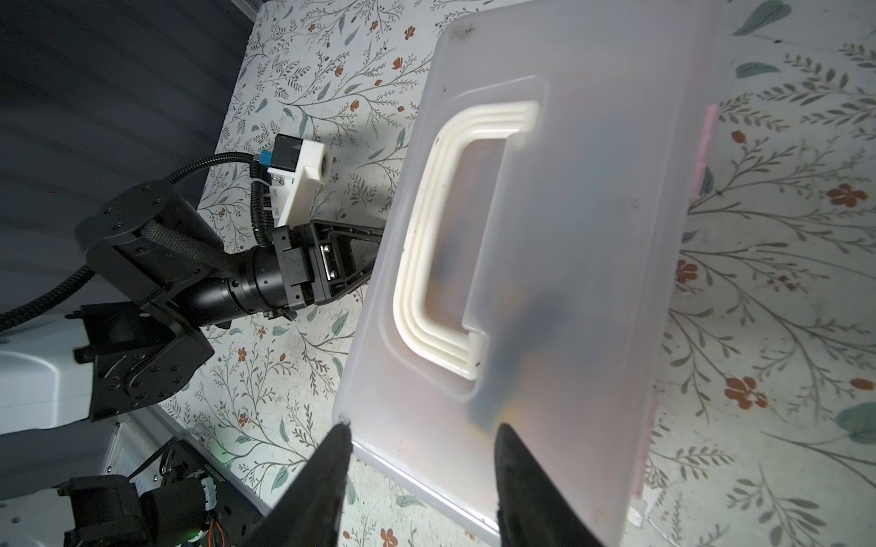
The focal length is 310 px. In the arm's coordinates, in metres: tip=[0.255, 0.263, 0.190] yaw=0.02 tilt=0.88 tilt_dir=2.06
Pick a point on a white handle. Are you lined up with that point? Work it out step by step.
White handle: at (451, 348)
Going straight down, the gripper lands at: (474, 416)
Offset right in the image ≈ -0.008 m
Offset up in the image ≈ 0.028 m
Image right, in the arm's axes = (cos(yaw), sin(yaw)) = (cos(0.02), sin(0.02)) = (1.000, 0.020)
Image up, in the arm's axes = (-sin(yaw), cos(yaw)) = (-0.020, 1.000)
Move = offset right · image right + offset up · image up = -0.008 · (1.000, 0.020) + 0.028 · (-0.020, 1.000) = (-0.009, 0.028) m
Goal = tip + move = (0.255, 0.263) + (-0.009, 0.028) = (0.246, 0.291) m
Distance to move = √((-0.009)² + 0.028²) = 0.029 m
Lined up (within 0.02 m)? 0.029 ≥ 0.02, so no
